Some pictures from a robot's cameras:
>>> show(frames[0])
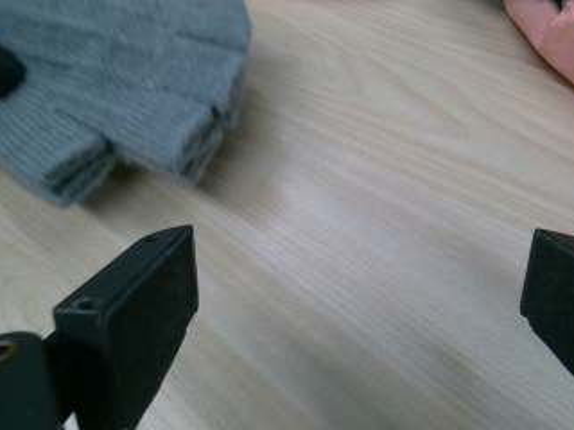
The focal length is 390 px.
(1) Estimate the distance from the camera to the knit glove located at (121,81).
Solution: Approximately 152 millimeters.
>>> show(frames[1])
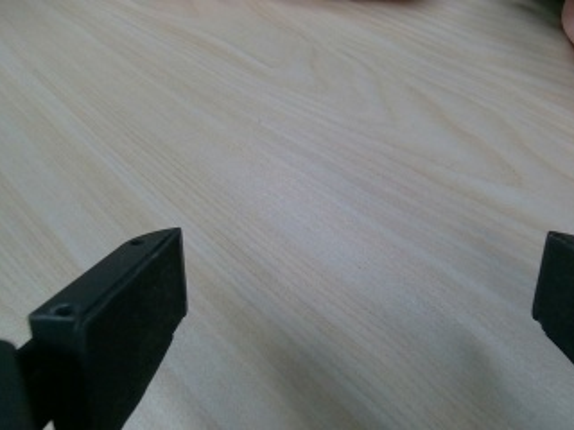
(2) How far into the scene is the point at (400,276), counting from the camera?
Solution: Approximately 130 millimeters.
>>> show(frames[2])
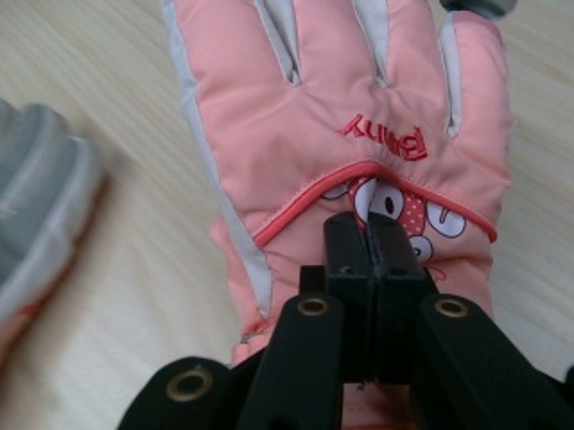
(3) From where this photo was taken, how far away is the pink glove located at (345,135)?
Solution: Approximately 97 millimeters.
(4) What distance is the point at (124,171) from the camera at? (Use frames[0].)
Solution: Approximately 184 millimeters.
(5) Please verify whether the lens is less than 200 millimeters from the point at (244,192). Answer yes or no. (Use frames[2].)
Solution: Yes.
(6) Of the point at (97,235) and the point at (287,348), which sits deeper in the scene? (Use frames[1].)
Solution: The point at (97,235).
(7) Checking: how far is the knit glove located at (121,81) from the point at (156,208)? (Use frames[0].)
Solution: Approximately 52 millimeters.
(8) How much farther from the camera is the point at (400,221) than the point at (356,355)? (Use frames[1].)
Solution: Approximately 22 millimeters.
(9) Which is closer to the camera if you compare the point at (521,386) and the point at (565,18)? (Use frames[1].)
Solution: The point at (521,386).
